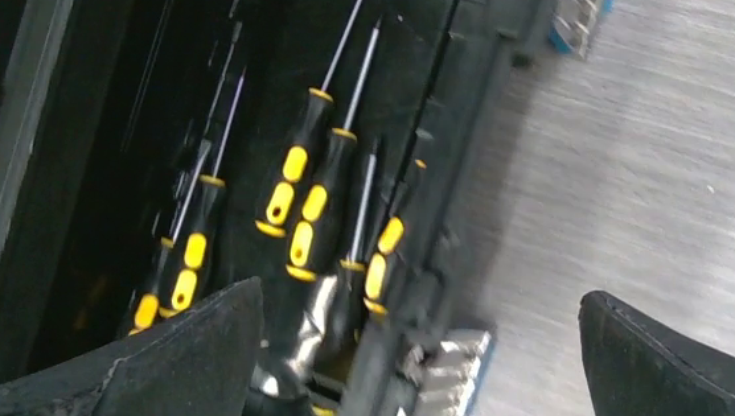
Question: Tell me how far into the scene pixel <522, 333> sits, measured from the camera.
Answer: 0.305 m

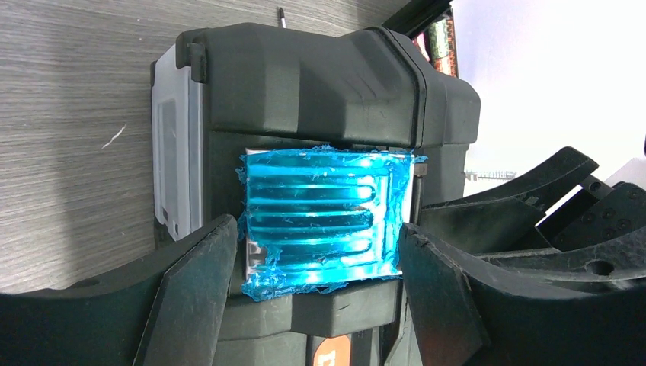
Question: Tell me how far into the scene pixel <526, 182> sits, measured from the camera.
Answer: 0.206 m

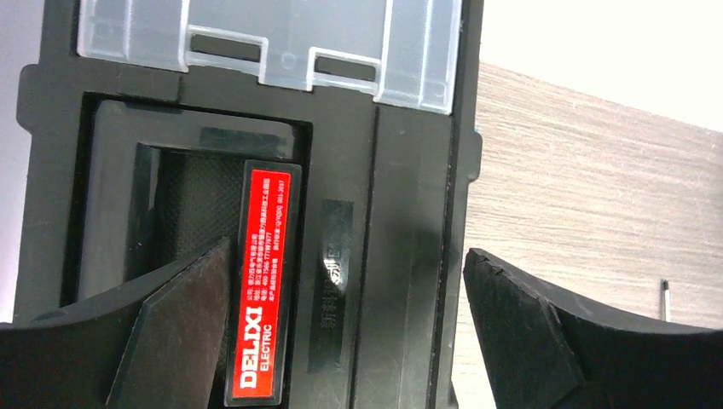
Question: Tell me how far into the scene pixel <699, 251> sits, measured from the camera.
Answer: 0.463 m

